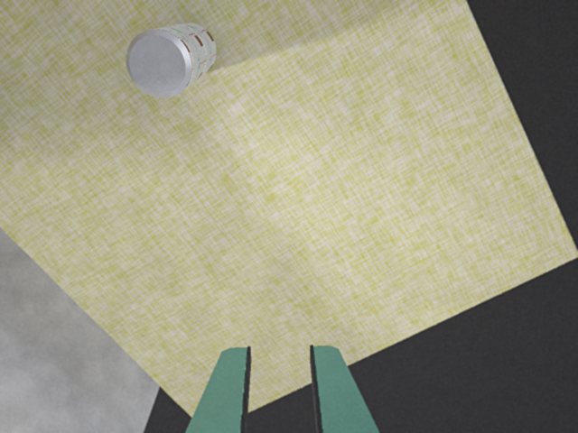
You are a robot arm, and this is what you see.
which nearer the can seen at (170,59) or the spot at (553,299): The can seen at (170,59).
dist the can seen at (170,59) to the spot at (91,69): 18.2 cm.
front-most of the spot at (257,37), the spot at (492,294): The spot at (257,37).
